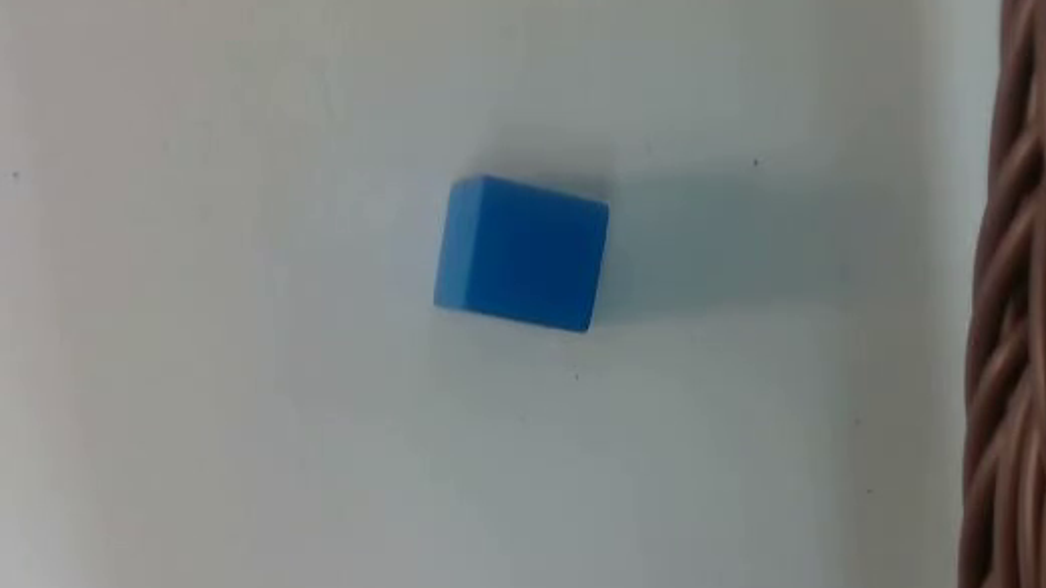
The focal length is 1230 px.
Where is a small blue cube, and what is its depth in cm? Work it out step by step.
Pixel: (518, 253)
Opposite edges: (441, 237), (601, 267)
Apparent span = √((601 − 441)² + (267 − 237)²) = 163 px
Real span ≈ 3.7 cm
Distance from the camera = focal length × real span / apparent span = 1230 × 3.7 / 163 = 27.9 cm
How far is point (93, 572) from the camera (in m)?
0.263
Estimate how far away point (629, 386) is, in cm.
30.6
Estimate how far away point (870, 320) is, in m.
0.331
